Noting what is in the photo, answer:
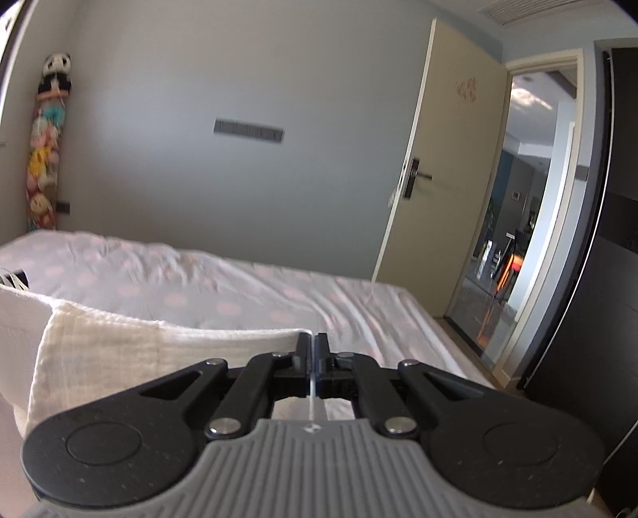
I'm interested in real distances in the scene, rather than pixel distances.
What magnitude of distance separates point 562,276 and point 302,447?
1793 millimetres

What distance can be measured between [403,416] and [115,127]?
85.85 inches

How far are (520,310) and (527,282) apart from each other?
0.960 feet

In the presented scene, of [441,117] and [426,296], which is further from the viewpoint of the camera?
[426,296]

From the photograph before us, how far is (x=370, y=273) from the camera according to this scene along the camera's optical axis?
2003 mm

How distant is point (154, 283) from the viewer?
0.825 m

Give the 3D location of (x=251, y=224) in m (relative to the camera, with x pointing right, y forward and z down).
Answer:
(-0.398, 1.840, -0.279)

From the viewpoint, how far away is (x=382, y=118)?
169.4 centimetres

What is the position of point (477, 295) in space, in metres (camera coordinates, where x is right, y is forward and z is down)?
(1.950, 3.188, 0.312)

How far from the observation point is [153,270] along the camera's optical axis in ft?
2.941

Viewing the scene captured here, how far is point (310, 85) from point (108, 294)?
63.50 inches

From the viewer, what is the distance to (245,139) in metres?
1.684

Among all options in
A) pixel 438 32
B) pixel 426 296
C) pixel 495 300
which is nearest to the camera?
pixel 438 32

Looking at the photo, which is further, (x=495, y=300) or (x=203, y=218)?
(x=495, y=300)

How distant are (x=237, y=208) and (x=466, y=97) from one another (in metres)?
1.716

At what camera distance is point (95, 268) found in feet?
2.601

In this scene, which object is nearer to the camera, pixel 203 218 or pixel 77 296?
pixel 77 296

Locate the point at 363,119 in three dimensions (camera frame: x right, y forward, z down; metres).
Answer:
(0.305, 1.698, -0.937)

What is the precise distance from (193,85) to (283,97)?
1.926ft

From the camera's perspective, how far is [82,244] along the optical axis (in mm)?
927

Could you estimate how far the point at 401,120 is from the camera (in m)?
1.696

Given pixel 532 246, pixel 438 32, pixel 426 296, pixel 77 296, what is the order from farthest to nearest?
pixel 532 246 > pixel 426 296 > pixel 438 32 > pixel 77 296

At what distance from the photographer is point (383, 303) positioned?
1080 mm
